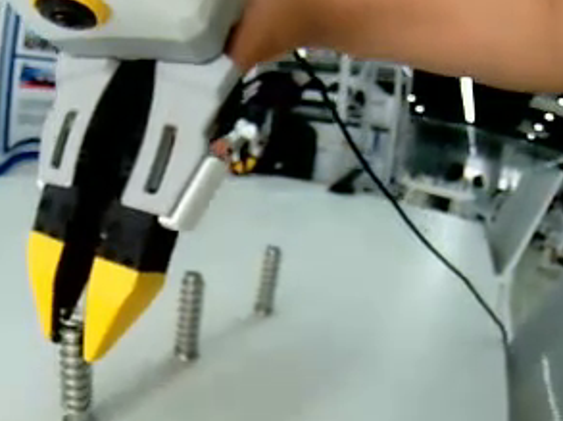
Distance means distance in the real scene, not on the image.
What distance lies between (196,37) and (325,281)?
0.37 meters

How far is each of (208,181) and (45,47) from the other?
2461 millimetres

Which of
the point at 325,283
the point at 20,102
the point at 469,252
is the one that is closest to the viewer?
the point at 325,283

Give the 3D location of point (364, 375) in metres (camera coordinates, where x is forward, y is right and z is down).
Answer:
(0.266, 0.062, 0.112)

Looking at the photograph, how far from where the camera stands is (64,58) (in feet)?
0.51

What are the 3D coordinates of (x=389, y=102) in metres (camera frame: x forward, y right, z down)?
(3.306, 0.934, -0.916)

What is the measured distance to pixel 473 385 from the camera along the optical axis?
0.898ft

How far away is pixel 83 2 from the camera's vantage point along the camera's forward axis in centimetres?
10.0

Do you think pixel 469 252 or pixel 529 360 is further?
pixel 469 252

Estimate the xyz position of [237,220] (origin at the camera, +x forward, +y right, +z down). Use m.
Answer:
(0.727, -0.079, 0.017)

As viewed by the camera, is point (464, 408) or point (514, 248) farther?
point (514, 248)

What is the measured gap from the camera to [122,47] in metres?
0.13

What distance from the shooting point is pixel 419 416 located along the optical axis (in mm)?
227

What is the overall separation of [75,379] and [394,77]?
376.5 centimetres

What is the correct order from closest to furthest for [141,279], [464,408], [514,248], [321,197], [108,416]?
[141,279], [108,416], [464,408], [514,248], [321,197]

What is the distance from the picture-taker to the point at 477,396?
259 mm

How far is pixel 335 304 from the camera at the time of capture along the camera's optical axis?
393 millimetres

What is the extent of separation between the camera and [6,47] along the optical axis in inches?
69.44

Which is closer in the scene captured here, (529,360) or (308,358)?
(308,358)

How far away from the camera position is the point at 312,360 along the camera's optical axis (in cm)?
27.6

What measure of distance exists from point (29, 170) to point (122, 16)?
7.988ft

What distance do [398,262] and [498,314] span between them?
0.638 ft
